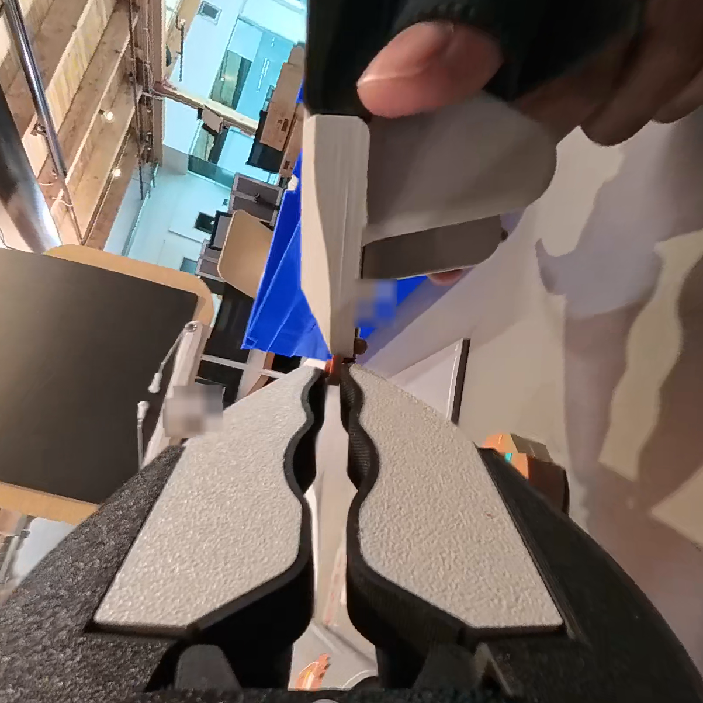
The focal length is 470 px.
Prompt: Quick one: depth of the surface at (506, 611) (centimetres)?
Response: 6.2

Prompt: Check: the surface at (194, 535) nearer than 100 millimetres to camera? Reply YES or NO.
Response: YES

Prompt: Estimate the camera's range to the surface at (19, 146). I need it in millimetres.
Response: 3332

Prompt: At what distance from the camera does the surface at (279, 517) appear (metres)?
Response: 0.075

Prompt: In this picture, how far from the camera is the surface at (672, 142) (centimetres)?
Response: 18.5

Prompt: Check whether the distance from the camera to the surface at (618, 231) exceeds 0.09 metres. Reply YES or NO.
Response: YES

